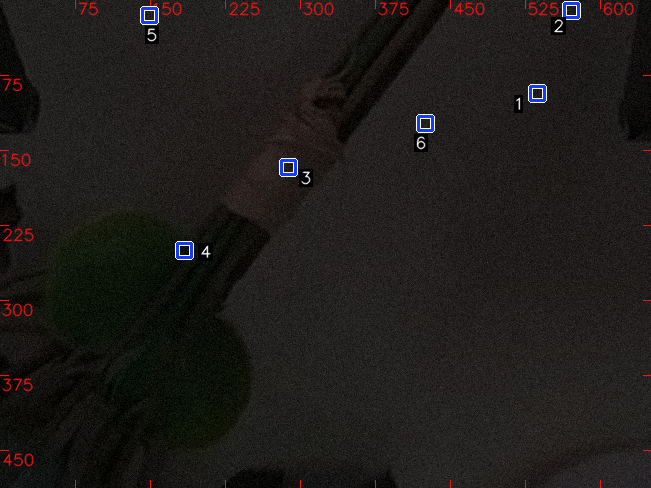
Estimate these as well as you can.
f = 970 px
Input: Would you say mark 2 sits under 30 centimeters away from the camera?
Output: yes
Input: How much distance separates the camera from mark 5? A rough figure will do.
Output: 18 centimeters
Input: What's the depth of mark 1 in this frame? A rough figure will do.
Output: 19 centimeters
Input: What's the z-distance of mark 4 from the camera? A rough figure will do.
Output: 17 centimeters
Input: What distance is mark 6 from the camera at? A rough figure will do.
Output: 19 centimeters
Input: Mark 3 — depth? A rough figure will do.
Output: 17 centimeters
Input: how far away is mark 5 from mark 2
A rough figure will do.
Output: 8 centimeters
